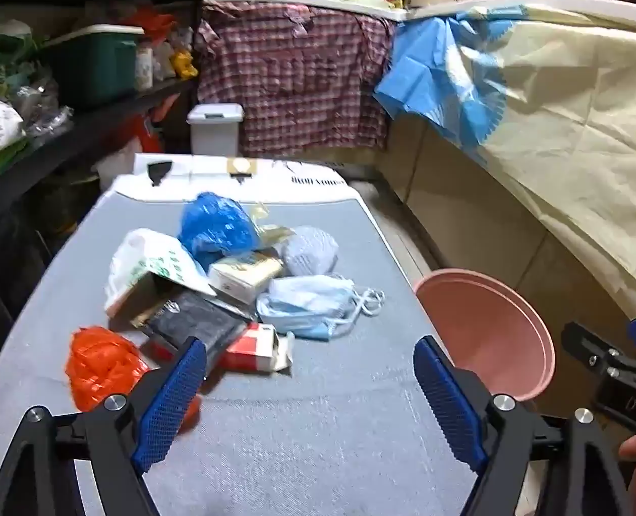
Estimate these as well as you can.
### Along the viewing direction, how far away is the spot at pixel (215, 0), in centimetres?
roughly 85.0 centimetres

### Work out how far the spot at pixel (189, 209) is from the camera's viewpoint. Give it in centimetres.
roughly 32.4 centimetres

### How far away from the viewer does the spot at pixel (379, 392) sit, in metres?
roughly 0.241 metres

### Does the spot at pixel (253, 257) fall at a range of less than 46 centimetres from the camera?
yep

